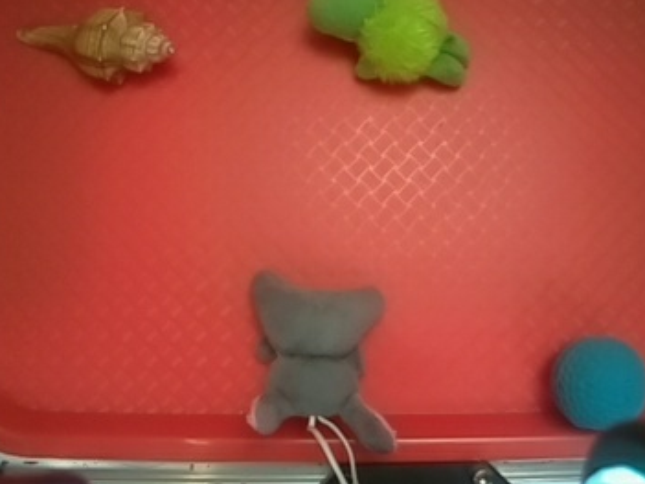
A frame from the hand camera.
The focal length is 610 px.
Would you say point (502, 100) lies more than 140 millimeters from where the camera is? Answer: Yes
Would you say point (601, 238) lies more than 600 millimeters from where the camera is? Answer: No
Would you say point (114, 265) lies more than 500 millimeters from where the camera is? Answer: No
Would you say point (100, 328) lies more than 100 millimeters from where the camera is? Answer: Yes
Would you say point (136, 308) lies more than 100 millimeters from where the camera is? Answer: Yes
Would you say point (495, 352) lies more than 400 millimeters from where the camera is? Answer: No
